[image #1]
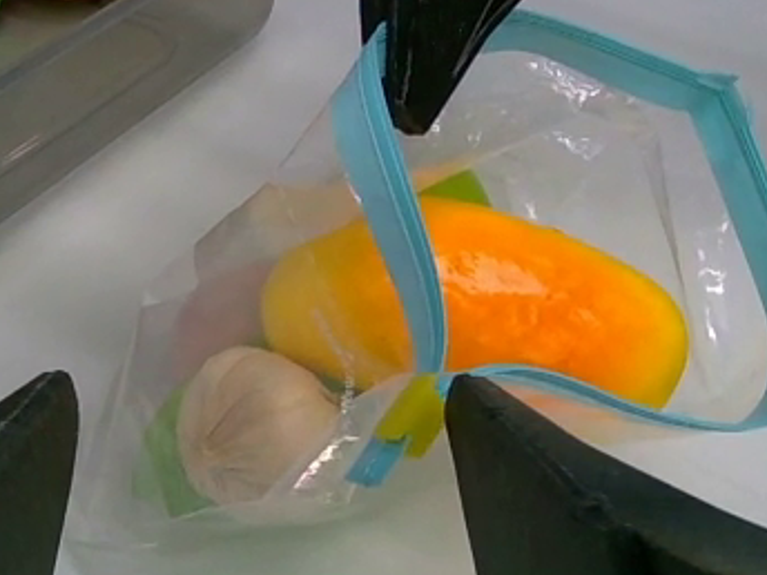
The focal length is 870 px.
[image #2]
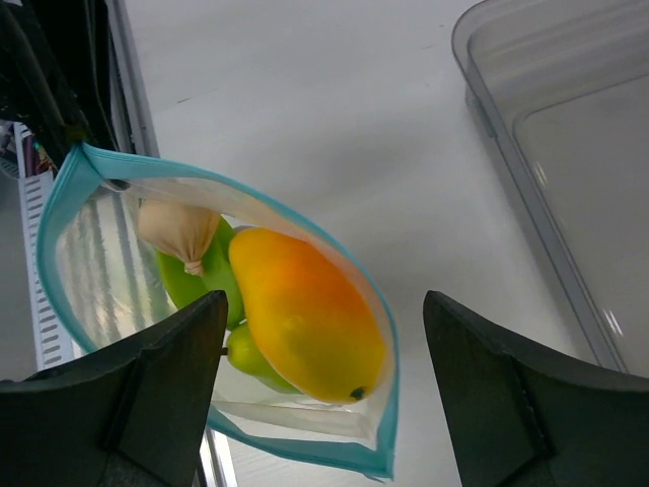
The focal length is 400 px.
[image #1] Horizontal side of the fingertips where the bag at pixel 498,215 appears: right
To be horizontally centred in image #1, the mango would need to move left.
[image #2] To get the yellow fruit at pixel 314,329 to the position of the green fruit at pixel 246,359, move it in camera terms 4.2 centimeters to the left, 2.8 centimeters down and 5.0 centimeters forward.
